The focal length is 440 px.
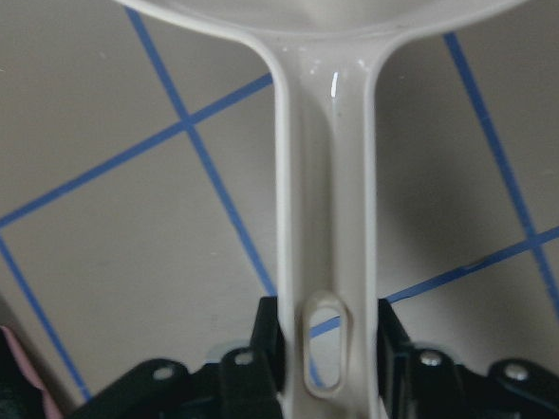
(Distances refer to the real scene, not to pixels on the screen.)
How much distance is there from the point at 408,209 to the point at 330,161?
25.3cm

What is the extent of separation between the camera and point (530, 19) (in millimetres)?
346

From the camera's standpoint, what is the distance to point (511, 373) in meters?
0.102

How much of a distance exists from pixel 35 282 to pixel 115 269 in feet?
0.299

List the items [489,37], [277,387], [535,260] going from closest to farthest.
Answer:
1. [277,387]
2. [489,37]
3. [535,260]

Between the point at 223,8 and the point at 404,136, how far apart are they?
24.5cm

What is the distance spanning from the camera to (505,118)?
360mm

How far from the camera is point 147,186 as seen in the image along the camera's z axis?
39.8 cm

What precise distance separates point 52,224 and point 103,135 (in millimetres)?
102

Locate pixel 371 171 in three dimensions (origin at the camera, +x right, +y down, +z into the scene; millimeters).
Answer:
(29, -12, 139)

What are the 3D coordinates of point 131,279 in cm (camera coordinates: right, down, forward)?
(-14.1, 6.6, 42.0)

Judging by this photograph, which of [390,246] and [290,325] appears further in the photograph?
[390,246]

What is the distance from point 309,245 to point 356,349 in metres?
0.037

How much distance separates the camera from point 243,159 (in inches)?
15.11

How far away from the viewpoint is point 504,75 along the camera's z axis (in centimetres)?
35.5

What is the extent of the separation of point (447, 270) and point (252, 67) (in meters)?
0.244

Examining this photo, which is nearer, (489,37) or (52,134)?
(489,37)

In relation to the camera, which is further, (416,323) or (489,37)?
(416,323)

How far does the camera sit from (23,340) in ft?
1.505

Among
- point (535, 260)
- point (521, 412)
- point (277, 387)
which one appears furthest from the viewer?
point (535, 260)

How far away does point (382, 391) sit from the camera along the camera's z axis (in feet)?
0.426

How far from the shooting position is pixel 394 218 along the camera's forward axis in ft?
1.253

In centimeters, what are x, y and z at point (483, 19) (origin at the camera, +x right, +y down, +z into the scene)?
(16.4, -15.3, 34.9)
